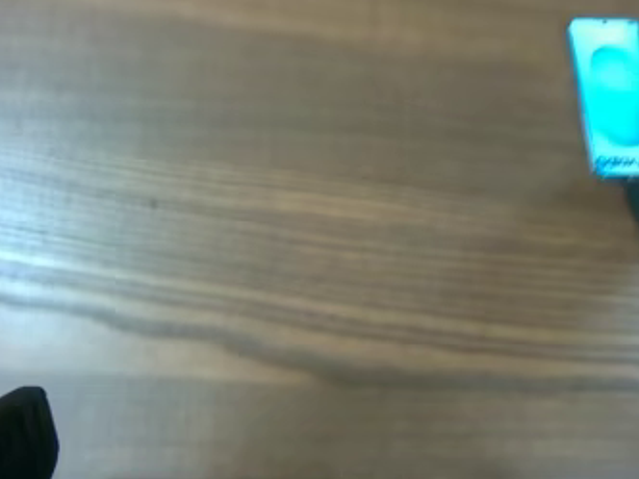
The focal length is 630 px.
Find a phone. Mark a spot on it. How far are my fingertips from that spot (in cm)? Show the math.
Where the fingertips would meet: at (357, 420), depth ≈ 9.5 cm
Phone: at (620, 108), depth ≈ 52.6 cm
Forward = object depth - fingertip depth = 52.6 - 9.5 = 43.1 cm
Right of the fingertips ≈ 21.8 cm
Down from the fingertips ≈ -11.1 cm
Straight-line distance = sqrt(forward^2 + right^2 + down^2) = sqrt(43.1^2 + 21.8^2 + (-11.1)^2) = 49.6 cm
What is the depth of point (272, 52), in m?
0.49
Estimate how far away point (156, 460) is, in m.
0.40
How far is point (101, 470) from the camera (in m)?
0.40
